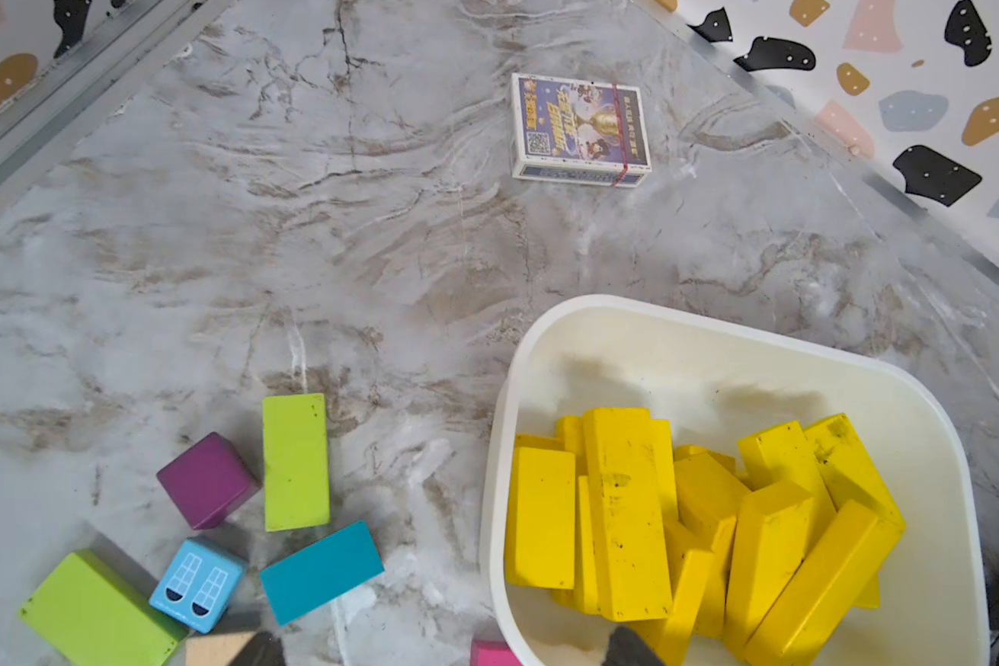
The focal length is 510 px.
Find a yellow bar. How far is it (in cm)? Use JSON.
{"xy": [798, 626], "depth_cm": 24.5}
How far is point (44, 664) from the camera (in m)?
0.22
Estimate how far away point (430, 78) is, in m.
0.32
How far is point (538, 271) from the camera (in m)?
0.30
